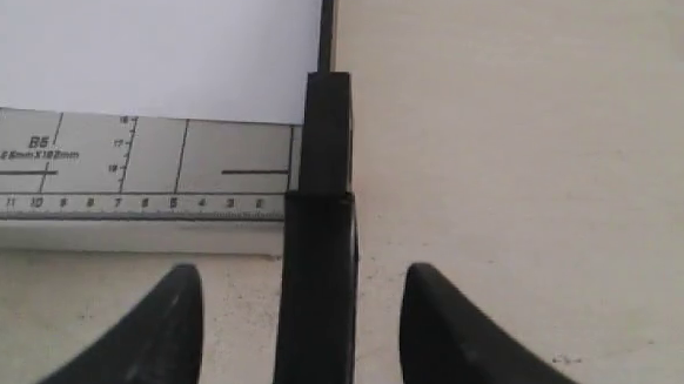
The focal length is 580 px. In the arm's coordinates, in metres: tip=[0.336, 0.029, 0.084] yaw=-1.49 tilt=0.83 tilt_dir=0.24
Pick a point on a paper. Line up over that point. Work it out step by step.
Paper: at (61, 15)
Spot straight below the gripper: (342, 359)
Error right in the image ~ -0.116 m
Error up in the image ~ 0.139 m
Image right, in the arm's axes = (cos(yaw), sin(yaw)) = (cos(-1.49), sin(-1.49)) = (0.081, -0.997)
Image up, in the arm's axes = (-sin(yaw), cos(yaw)) = (0.997, 0.081)
Move = error right * image right + error up * image up = -0.116 * (0.081, -0.997) + 0.139 * (0.997, 0.081) = (0.129, 0.127) m
Target = tip + move = (0.336, 0.029) + (0.129, 0.127) = (0.465, 0.156) m
Distance to move = sqrt(0.129**2 + 0.127**2) = 0.181 m
Lined up before moving (within 0.02 m)? 0.181 >= 0.02, so no
